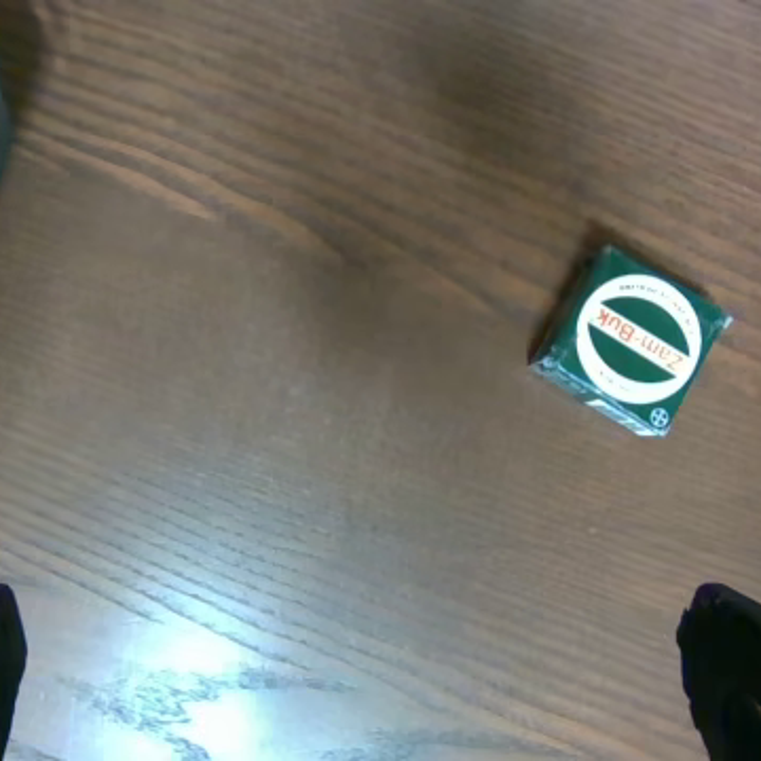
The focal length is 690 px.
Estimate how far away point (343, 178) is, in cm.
32.7
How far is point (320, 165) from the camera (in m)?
0.33
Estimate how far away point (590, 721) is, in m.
0.31
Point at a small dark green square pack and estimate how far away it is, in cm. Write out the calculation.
Pixel: (628, 341)
Edge pixels: (594, 407), (667, 278)
Apparent size = sqrt((667 - 594)^2 + (407 - 278)^2) = 148 px
True size: about 6.5 cm
Depth = focal length * true size / apparent size = 690 * 6.5 / 148 = 30.3 cm
